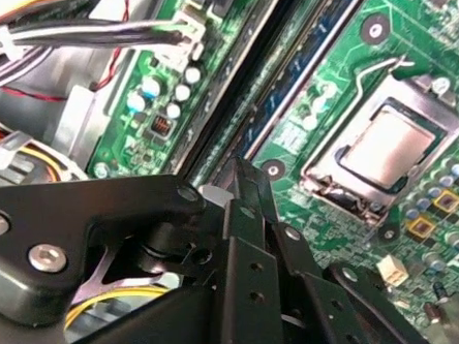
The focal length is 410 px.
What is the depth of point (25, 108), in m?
0.205
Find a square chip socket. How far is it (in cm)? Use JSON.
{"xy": [390, 136], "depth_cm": 18.4}
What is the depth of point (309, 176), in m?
0.201
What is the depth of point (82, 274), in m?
0.077
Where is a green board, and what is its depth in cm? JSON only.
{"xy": [447, 45], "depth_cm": 16.8}
